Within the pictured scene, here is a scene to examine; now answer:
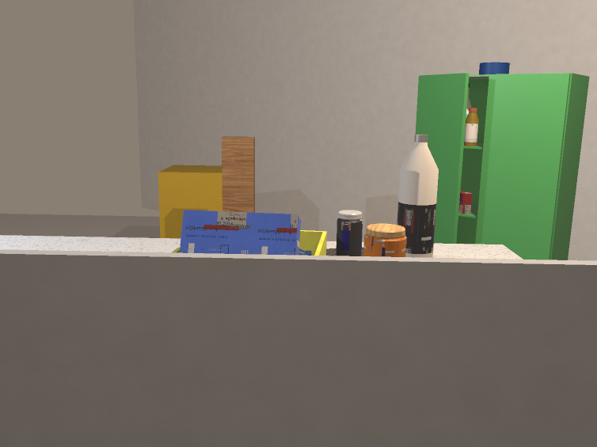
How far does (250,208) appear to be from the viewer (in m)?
2.850

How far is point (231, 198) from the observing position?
2.841m

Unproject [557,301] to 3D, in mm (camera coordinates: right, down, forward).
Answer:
(324, 98, 716)

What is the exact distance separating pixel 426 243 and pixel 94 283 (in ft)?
2.693

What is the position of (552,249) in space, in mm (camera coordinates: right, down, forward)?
(877, 90, 1979)

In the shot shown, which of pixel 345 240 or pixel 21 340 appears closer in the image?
pixel 21 340

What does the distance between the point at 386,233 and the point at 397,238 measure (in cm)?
2.6

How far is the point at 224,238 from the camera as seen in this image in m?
1.125

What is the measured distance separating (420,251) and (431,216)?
0.283 ft

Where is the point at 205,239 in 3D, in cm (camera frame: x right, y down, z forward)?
(-18.3, 3.1, 112.9)

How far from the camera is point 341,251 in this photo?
138.2 cm

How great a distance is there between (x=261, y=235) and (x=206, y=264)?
0.410m

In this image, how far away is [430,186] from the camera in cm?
129.9

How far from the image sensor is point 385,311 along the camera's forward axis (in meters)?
0.722

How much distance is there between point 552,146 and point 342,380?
4.880ft

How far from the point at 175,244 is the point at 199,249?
1.472 feet

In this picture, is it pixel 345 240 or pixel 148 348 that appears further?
pixel 345 240

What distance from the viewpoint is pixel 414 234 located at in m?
1.319

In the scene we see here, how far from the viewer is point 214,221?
1134 millimetres

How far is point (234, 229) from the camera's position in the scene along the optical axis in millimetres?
1126
